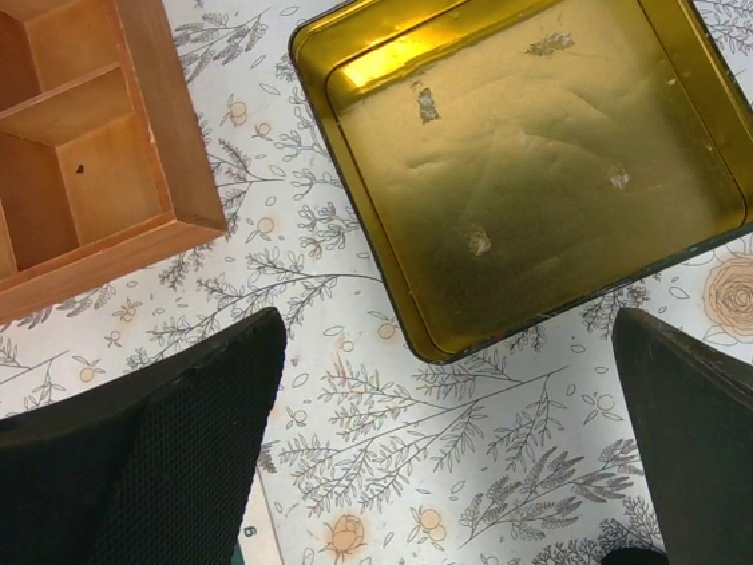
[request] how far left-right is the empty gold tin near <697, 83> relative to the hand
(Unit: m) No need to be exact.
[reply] 0.12 m right
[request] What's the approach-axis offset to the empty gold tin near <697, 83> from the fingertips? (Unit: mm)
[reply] 153 mm
